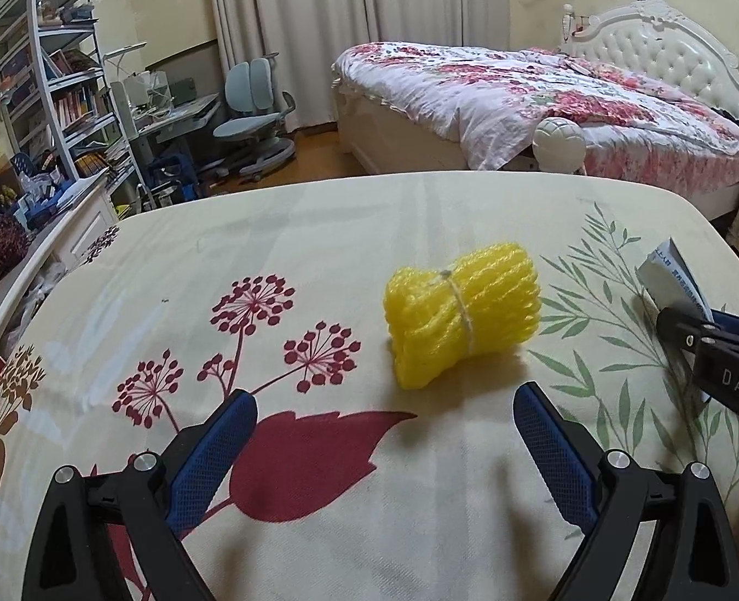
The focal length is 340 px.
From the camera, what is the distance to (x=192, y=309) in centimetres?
20.5

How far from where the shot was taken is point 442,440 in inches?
4.96

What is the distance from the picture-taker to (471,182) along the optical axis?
0.279 m

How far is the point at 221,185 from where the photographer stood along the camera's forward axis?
6.443 feet

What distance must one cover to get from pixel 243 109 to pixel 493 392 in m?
2.420

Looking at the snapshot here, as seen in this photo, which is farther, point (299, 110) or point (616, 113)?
point (299, 110)

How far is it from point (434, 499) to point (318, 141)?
2587 millimetres

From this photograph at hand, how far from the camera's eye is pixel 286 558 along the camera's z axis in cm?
9.7

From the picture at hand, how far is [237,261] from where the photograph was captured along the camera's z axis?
23.7cm

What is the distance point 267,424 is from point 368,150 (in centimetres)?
164.1

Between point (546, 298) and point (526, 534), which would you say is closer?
point (526, 534)

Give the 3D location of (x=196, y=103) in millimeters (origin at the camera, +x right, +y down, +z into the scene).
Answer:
(-1138, -1275, 1704)

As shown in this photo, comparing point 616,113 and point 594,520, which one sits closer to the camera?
point 594,520

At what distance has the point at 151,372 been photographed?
0.556 feet

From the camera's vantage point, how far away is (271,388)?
15.5cm

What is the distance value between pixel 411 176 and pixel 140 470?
30.2 centimetres

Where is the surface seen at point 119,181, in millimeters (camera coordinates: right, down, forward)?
(-1215, -568, 1220)

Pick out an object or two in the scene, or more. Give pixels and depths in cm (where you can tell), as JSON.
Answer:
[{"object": "yellow foam net roll", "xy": [461, 322]}, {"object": "bed", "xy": [544, 88]}, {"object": "desk chair", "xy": [254, 116], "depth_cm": 190.7}]
